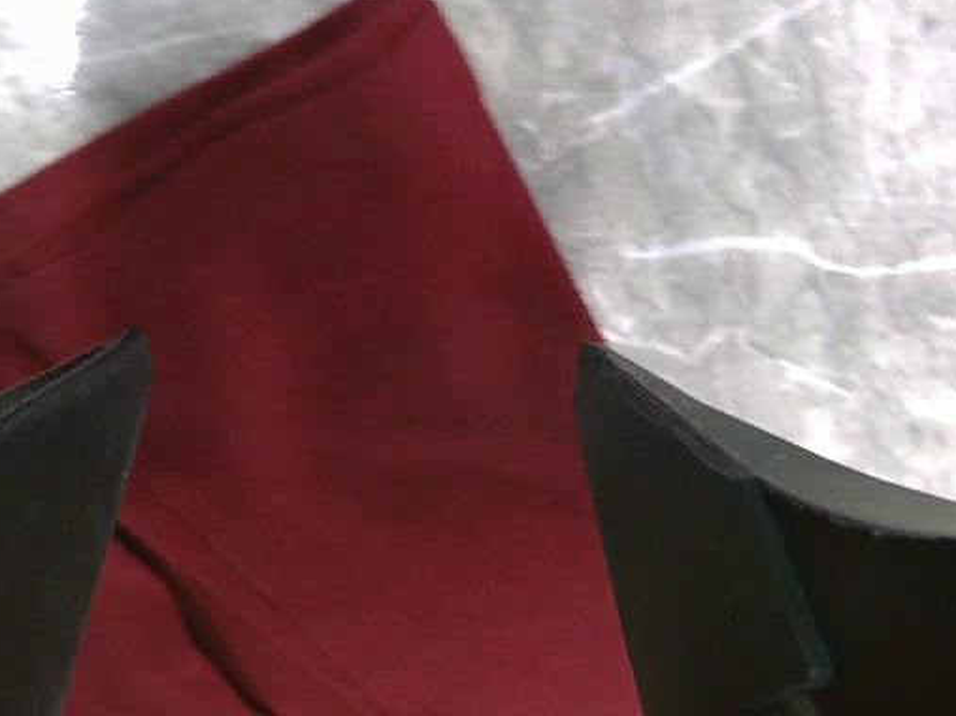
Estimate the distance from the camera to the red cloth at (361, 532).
18.8 centimetres
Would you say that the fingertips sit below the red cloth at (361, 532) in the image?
no
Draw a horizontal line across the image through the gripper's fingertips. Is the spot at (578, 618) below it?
yes
